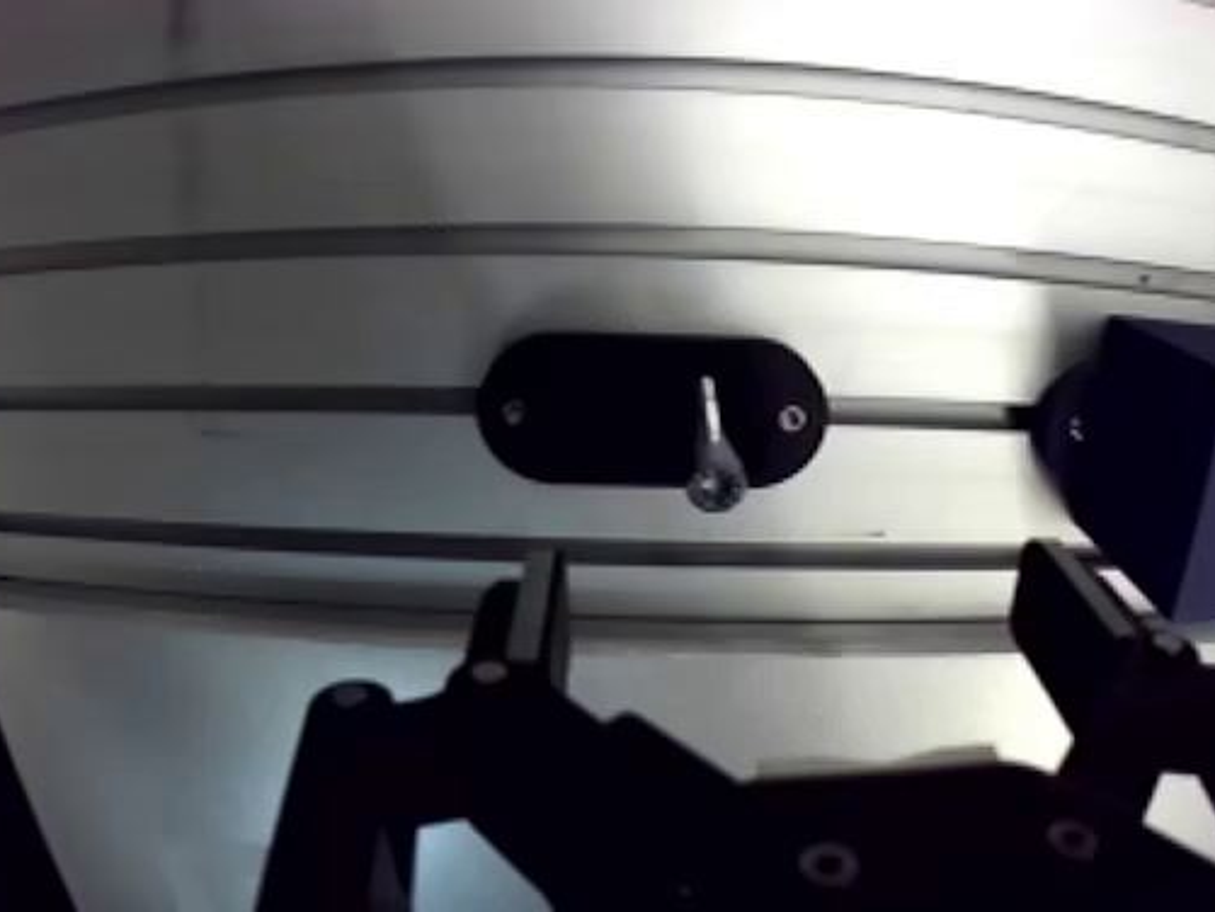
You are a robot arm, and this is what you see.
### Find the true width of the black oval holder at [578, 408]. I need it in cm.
4.4 cm

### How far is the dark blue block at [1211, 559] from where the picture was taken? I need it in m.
0.224 m

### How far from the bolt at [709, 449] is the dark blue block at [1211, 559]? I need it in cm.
14.7 cm

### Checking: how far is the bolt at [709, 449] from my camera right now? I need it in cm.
23.9 cm

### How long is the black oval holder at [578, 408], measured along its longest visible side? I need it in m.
0.104 m

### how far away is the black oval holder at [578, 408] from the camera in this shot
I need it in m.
0.265 m

